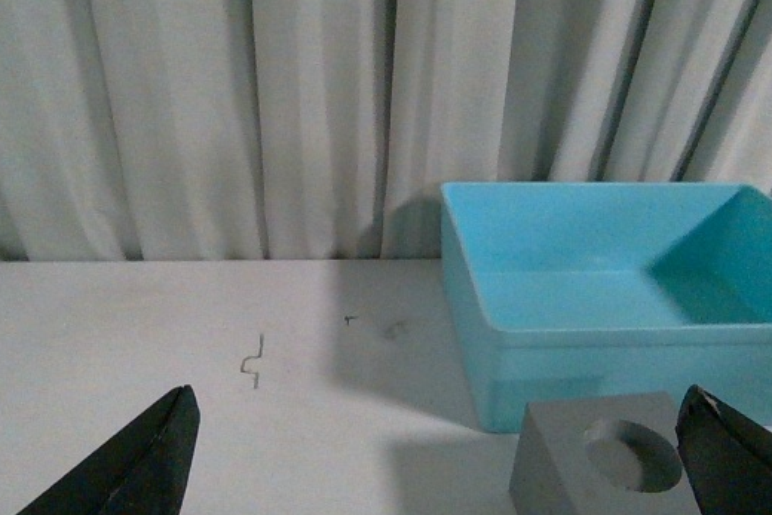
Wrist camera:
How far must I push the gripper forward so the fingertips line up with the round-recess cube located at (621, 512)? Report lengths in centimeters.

10.8 cm more.

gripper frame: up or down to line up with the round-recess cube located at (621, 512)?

It's down in the gripper's frame.

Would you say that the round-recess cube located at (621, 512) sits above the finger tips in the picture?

No.

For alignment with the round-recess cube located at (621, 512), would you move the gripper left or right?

The round-recess cube located at (621, 512)? right.

